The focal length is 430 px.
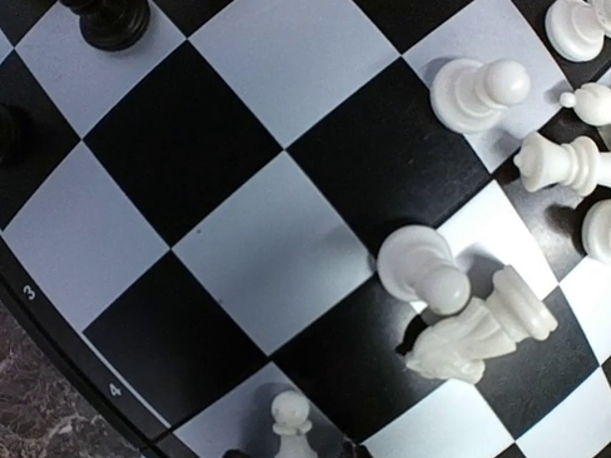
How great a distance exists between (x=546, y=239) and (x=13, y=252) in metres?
0.127

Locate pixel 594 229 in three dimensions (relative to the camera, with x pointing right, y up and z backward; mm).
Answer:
(67, 0, -85)

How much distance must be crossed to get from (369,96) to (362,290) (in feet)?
0.132

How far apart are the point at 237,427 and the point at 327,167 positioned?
6.4cm

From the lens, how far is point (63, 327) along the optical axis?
9.0cm

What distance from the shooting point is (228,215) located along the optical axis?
0.087 meters

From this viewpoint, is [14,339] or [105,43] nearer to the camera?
[105,43]

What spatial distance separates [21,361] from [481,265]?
0.131m

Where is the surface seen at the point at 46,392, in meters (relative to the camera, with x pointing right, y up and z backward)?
(-0.079, -0.050, -0.109)

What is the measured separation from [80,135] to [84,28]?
24 millimetres

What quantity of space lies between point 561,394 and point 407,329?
0.052 metres

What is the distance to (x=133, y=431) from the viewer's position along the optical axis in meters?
0.094

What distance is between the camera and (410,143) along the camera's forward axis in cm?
8.6

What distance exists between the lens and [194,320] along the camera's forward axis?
3.55 inches

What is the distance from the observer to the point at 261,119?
3.33 inches

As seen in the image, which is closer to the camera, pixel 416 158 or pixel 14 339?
pixel 416 158

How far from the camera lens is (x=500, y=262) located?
0.296 feet

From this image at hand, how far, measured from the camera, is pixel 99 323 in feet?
0.295

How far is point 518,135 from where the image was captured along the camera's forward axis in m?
0.086

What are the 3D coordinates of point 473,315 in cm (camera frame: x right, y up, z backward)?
(3.5, -1.8, -8.3)
